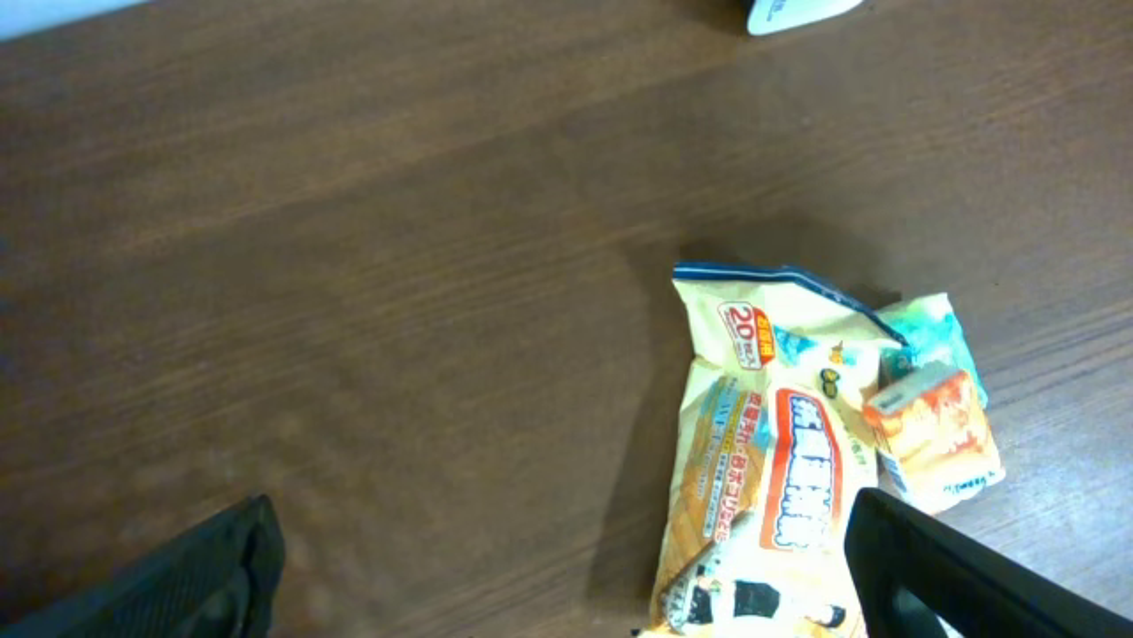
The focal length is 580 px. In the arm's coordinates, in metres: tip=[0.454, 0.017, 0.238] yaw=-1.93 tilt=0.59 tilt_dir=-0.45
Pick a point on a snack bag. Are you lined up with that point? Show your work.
Snack bag: at (776, 463)
Spot straight below the gripper: (541, 432)
Error right in the image ≈ 0.119 m
Error up in the image ≈ -0.012 m
Image right, in the arm's axes = (cos(yaw), sin(yaw)) = (cos(-1.93), sin(-1.93)) = (-0.352, -0.936)
Image up, in the arm's axes = (-sin(yaw), cos(yaw)) = (0.936, -0.352)
Move = error right · image right + error up · image up = 0.119 · (-0.352, -0.936) + (-0.012) · (0.936, -0.352) = (-0.053, -0.107) m
Target = tip + move = (0.454, 0.017) + (-0.053, -0.107) = (0.401, -0.090) m
Length of the move = √((-0.053)² + (-0.107)²) = 0.119 m
Lined up (within 0.02 m)? 0.119 ≥ 0.02, so no
